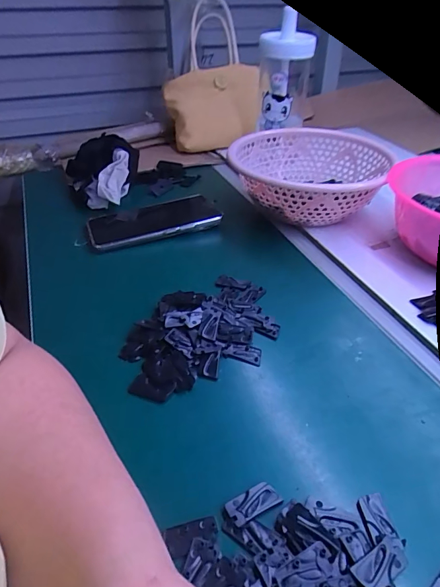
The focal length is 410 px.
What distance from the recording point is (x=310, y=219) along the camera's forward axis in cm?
48.1

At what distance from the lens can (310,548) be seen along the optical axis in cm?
23.1

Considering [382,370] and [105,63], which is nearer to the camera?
[382,370]

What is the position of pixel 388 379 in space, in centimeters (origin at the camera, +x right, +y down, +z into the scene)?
(13.6, 7.0, 33.4)

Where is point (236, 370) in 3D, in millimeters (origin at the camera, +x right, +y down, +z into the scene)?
(14, 64, 345)

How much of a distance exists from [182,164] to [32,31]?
0.429 metres

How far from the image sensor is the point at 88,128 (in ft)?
2.962

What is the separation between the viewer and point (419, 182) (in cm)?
48.1

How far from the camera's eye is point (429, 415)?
307 millimetres

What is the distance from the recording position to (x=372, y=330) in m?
0.378

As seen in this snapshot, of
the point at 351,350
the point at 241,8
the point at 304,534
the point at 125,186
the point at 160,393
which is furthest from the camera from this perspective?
the point at 241,8

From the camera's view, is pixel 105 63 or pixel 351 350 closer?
pixel 351 350

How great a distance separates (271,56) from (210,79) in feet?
0.518

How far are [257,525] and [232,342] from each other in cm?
15.1

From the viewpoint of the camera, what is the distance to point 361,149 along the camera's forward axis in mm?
546

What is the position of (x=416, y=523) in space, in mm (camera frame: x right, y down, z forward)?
(118, 138, 249)

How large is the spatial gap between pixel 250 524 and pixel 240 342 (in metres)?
0.150

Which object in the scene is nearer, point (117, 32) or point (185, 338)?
point (185, 338)

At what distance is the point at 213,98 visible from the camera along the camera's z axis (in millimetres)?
717

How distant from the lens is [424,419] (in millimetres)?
305

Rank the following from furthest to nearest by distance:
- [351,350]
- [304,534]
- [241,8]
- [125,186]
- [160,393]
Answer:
[241,8]
[125,186]
[351,350]
[160,393]
[304,534]

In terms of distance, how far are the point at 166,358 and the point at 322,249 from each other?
0.769 feet

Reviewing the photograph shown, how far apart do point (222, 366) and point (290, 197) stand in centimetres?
21.1
